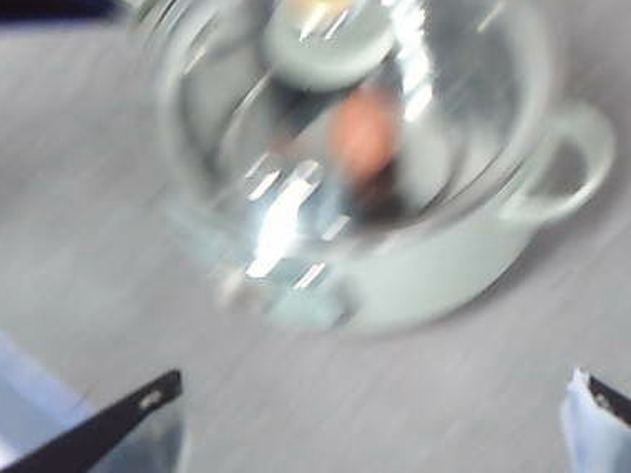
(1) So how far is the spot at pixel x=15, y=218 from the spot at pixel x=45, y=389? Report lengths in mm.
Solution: 142 millimeters.
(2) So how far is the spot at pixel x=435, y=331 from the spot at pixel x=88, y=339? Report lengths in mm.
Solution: 238 millimeters.
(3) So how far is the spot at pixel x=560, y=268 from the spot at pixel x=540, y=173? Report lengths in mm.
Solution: 115 millimeters.
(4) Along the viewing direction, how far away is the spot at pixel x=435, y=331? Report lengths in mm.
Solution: 488 millimeters.
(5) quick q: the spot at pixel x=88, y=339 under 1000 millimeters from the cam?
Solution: Yes.
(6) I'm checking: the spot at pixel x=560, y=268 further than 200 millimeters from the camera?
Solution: Yes.
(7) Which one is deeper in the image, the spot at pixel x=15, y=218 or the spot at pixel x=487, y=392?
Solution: The spot at pixel x=15, y=218.
